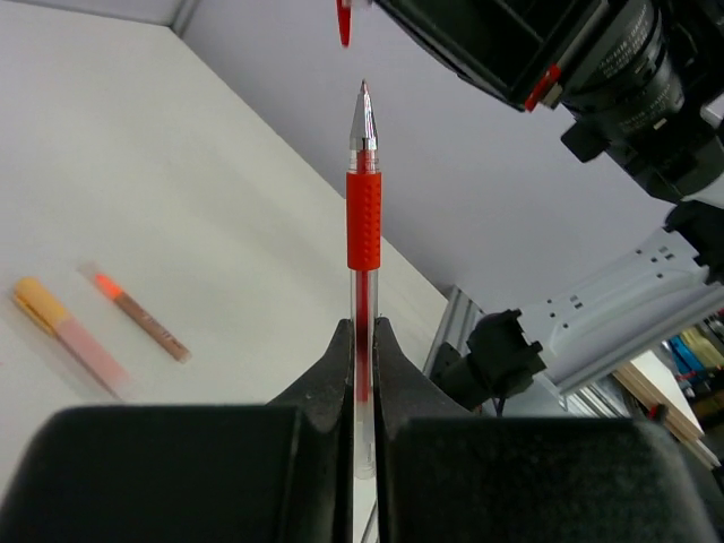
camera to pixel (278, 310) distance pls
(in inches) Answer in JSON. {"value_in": 19.8}
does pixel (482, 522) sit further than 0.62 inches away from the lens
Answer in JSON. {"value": true}
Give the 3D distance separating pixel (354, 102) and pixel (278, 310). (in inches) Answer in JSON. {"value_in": 18.2}
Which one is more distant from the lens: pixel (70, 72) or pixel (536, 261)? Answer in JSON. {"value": "pixel (536, 261)"}
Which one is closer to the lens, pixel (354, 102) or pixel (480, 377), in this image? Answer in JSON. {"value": "pixel (480, 377)"}
